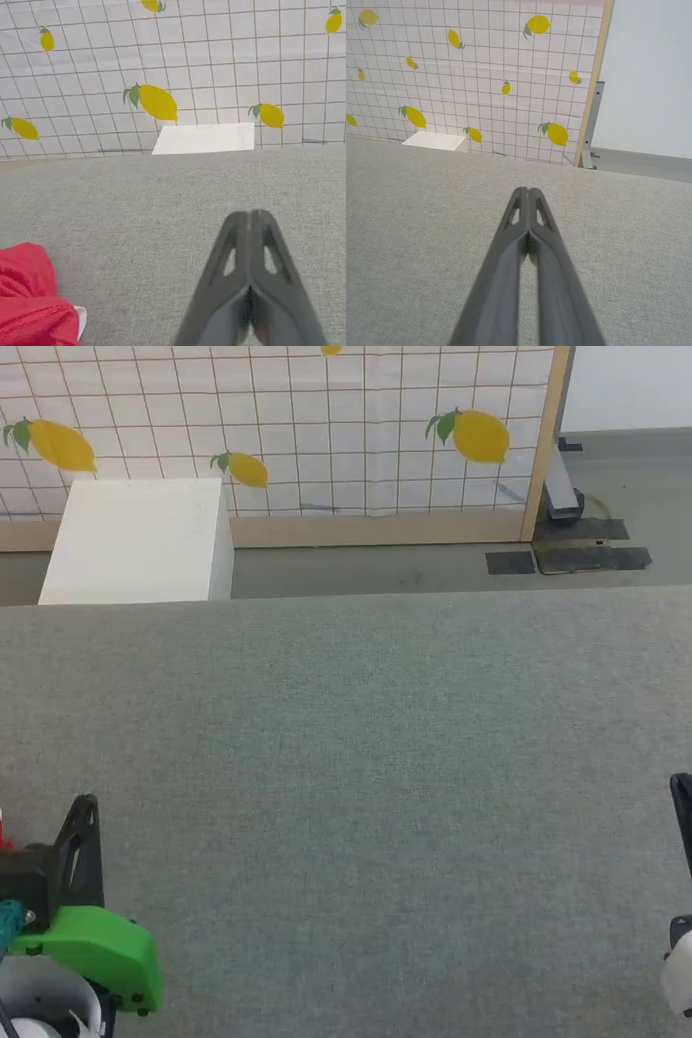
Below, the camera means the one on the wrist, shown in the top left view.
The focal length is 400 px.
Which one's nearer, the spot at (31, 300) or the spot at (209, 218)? The spot at (31, 300)
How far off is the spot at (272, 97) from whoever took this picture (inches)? ~35.1 inches
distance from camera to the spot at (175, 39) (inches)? ~33.7 inches
